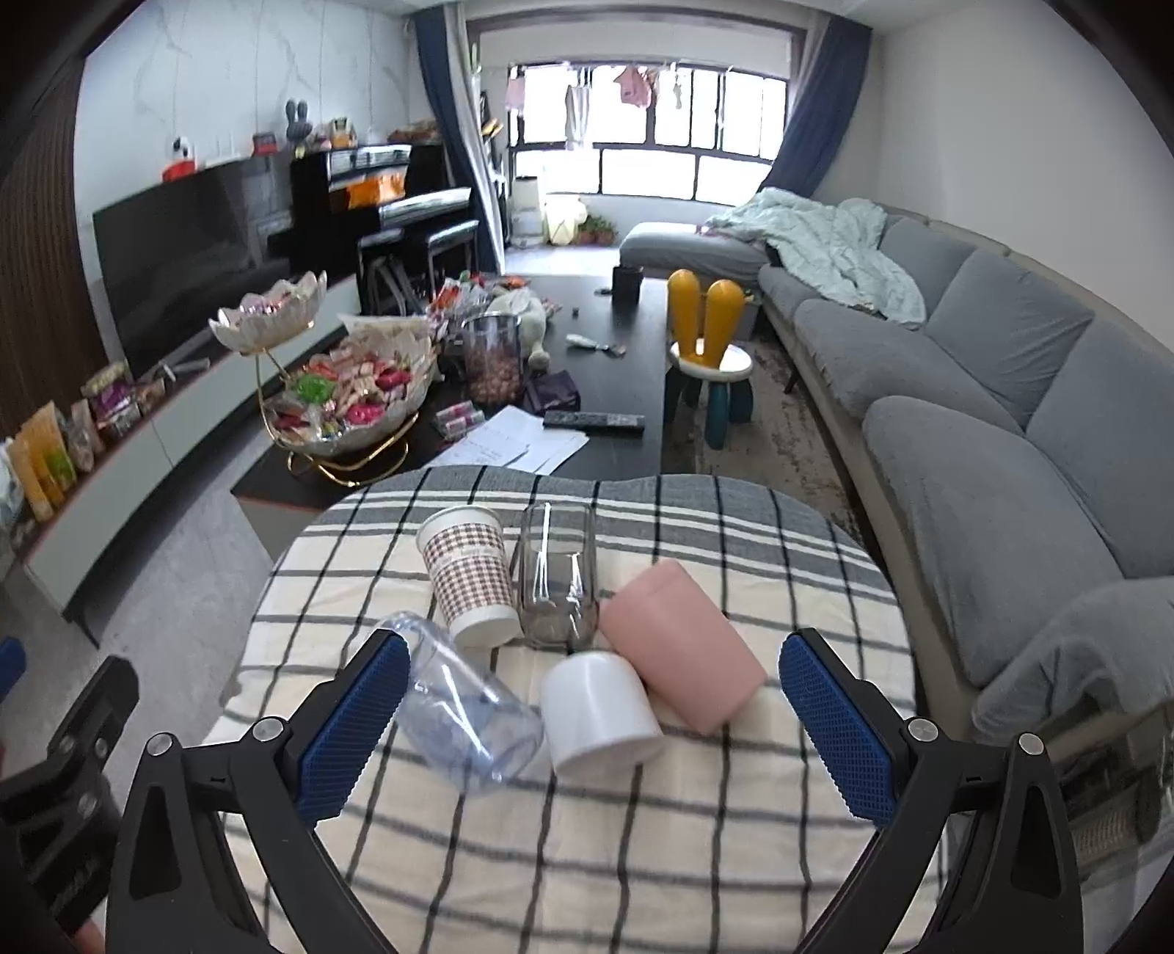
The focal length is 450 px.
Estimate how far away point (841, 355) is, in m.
1.05
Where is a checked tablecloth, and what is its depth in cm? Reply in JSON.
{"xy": [588, 845], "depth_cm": 21.9}
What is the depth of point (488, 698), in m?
0.24
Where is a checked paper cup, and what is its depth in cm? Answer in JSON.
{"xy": [470, 573], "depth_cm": 30.6}
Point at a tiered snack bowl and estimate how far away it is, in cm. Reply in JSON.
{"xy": [345, 397], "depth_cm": 59.5}
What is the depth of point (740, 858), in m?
0.21
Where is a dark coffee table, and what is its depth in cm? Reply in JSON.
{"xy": [610, 402], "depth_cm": 76.1}
